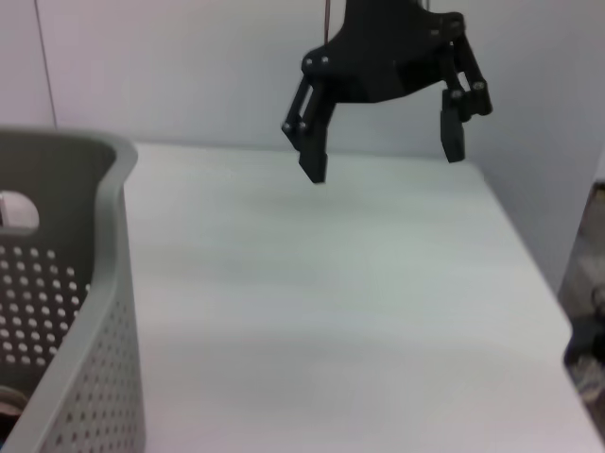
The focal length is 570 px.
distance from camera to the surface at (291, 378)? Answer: About 16.4 in.
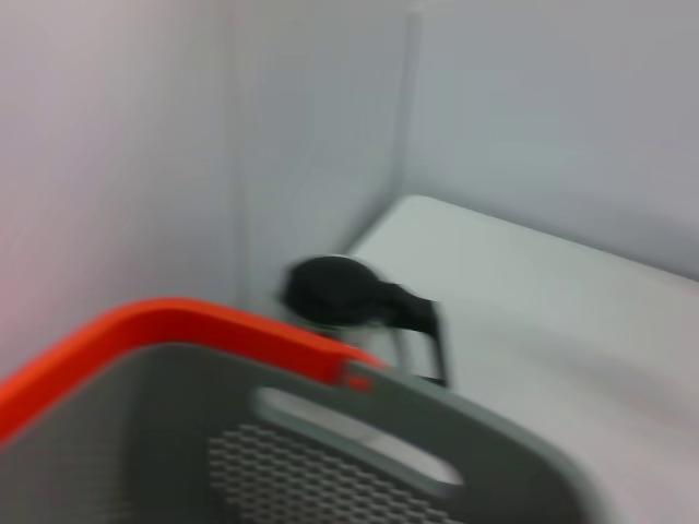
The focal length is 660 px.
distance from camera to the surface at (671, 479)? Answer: About 20.5 in.
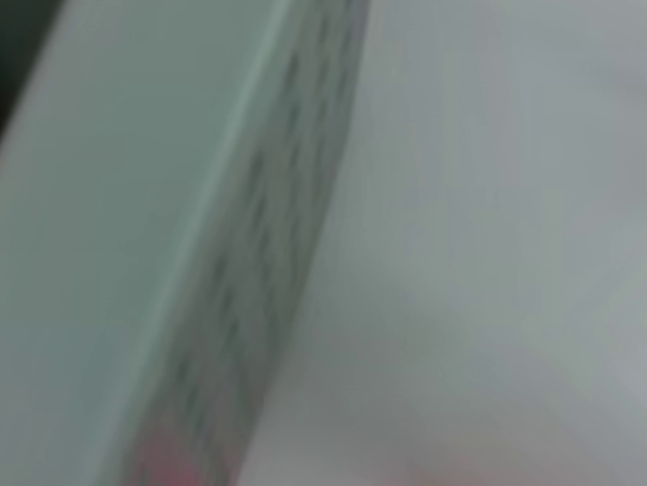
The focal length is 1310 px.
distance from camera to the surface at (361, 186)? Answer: About 9.0 in.
